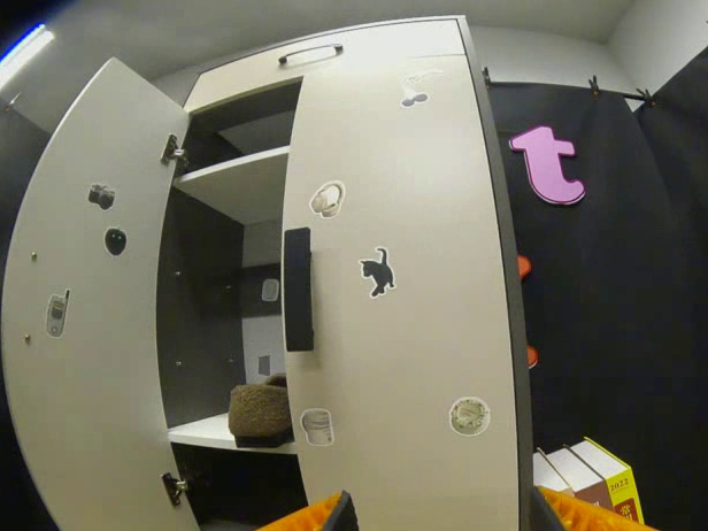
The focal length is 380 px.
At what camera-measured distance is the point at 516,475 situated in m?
0.299

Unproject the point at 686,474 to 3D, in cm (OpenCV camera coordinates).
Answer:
(79.7, 56.2, 47.4)

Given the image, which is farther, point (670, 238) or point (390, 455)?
point (670, 238)

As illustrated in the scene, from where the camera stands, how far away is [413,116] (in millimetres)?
448

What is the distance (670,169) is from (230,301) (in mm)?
1203

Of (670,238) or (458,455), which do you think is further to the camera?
(670,238)

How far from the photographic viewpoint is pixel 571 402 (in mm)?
668

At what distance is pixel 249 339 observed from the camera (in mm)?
783

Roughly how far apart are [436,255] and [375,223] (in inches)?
3.24

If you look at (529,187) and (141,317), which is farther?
(529,187)

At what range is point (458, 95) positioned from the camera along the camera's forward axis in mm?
441

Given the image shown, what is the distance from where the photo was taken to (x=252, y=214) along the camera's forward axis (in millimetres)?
789

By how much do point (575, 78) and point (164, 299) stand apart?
2.050m

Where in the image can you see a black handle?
(297, 290)

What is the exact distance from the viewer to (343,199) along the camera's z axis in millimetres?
438

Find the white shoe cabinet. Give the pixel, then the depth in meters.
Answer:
(405, 382), 0.360 meters

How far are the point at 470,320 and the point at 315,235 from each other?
0.210m

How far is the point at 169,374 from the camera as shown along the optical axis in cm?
52.5

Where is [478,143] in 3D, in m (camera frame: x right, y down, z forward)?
(0.142, -0.175, 0.410)

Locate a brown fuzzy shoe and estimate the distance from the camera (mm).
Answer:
(261, 410), 404 mm
